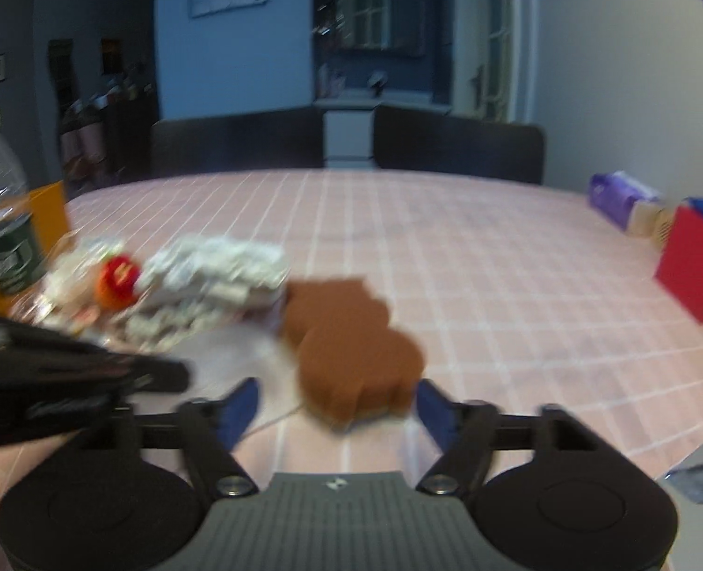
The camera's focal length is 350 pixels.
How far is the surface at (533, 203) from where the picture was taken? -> About 0.57 m
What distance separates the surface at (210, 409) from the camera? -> About 0.09 m
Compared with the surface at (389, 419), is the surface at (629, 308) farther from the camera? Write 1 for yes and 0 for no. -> 1
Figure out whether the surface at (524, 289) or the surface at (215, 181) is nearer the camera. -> The surface at (524, 289)
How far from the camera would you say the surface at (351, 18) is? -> About 1.93 m
